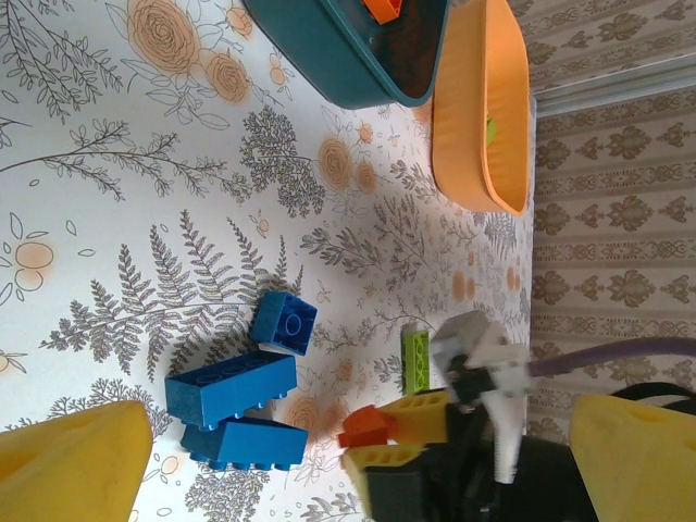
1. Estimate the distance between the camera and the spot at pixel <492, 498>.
8.6 inches.
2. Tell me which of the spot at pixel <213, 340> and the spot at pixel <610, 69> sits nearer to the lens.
The spot at pixel <213, 340>.
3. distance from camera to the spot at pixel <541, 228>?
34.3 inches.
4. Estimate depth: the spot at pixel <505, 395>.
8.3 inches.
